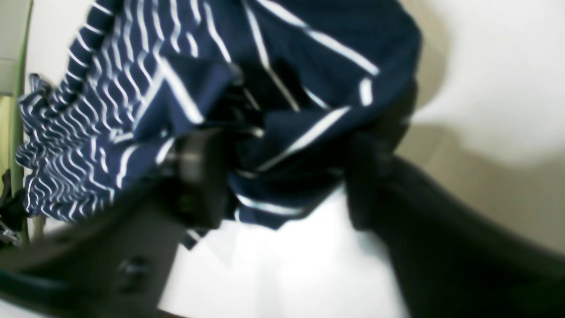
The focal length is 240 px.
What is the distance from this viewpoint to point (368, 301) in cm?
12.3

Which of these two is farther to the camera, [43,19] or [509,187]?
[43,19]

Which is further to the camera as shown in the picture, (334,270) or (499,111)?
(334,270)

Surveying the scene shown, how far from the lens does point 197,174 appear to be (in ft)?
0.26

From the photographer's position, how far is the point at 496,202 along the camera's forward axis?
9.5 centimetres

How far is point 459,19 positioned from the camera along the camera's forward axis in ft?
0.33

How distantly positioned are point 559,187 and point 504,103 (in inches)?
1.40

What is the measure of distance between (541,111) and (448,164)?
1.38 inches

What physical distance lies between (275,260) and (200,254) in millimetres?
74

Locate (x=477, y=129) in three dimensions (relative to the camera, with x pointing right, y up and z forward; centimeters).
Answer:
(7.9, 1.2, 9.8)

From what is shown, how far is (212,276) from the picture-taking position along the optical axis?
0.18 meters

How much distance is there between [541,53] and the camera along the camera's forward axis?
0.09 metres

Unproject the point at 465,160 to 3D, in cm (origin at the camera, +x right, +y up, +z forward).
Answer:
(7.6, 0.0, 10.0)

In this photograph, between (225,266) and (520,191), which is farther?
(225,266)

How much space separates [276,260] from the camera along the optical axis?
0.15 metres

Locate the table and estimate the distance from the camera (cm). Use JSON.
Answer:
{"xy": [485, 66], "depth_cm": 9.6}

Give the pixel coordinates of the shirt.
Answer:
[309,52]

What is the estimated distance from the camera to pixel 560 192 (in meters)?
0.09

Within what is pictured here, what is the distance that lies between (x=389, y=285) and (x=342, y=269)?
0.077 feet
